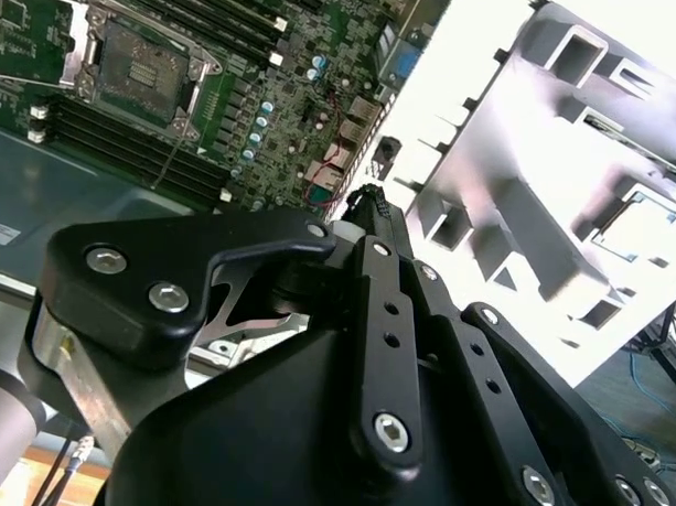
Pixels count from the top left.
Operator: What's the depth to the cpu located at column 653, row 223?
Robot: 362mm
Operator: Work out how far pixel column 500, row 206 is from the camera's viewpoint.
Robot: 372mm
Operator: How far apart are the socket located at column 143, row 71 and pixel column 500, row 206 in real space, point to point?
Robot: 300mm
Operator: Guess how far pixel column 613, row 482 is from the lens.
Robot: 78mm
Operator: Say the depth of the socket located at column 143, row 71.
Robot: 314mm
Operator: What's the camera's distance to pixel column 200, row 316?
Robot: 77mm
Operator: What's the length of the vector from pixel column 200, row 316 to the cpu located at column 653, row 223?
Robot: 408mm
Operator: I'd like the distance from the camera to pixel column 511, row 492.
Robot: 64mm
